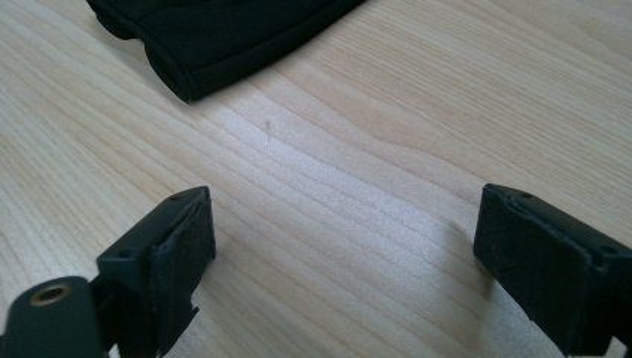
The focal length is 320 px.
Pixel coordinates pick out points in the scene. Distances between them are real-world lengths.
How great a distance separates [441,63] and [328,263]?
0.336 feet

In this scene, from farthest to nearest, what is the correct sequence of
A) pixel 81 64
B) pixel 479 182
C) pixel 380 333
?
pixel 81 64 > pixel 479 182 > pixel 380 333

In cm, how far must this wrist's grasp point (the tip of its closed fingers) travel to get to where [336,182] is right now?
0.8

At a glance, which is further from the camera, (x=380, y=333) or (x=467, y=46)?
(x=467, y=46)

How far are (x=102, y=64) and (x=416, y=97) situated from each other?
0.136 meters

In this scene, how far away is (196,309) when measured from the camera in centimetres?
9.1

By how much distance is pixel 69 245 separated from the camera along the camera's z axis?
0.335 feet

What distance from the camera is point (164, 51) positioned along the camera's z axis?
4.87 inches

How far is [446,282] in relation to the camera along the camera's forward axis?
0.098 metres

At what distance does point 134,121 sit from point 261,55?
0.057m

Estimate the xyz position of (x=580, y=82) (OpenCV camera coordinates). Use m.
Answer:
(0.114, -0.042, 0.138)

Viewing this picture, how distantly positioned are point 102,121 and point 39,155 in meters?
0.024

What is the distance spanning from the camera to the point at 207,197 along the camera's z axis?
3.40 inches

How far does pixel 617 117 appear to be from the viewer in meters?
0.129

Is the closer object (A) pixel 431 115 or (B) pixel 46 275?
(B) pixel 46 275

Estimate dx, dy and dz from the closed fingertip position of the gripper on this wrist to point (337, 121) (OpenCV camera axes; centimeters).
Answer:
(0.0, -3.1, 1.4)

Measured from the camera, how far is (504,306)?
0.095 meters

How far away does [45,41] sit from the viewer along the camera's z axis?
14.7 centimetres

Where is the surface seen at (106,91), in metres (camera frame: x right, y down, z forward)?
(-0.086, -0.037, 0.133)

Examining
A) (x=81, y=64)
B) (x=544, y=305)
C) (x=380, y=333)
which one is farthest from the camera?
(x=81, y=64)

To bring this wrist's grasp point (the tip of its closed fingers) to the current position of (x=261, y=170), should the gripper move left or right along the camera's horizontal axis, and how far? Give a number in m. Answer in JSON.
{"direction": "left", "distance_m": 0.028}

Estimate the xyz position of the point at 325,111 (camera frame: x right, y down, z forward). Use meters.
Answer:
(0.004, -0.027, 0.129)

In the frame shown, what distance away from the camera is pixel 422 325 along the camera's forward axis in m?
0.092

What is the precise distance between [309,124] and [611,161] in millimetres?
114

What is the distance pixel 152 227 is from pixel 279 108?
77 millimetres

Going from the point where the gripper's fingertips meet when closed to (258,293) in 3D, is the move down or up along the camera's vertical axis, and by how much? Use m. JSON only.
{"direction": "down", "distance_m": 0.025}

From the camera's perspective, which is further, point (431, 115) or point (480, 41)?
point (480, 41)
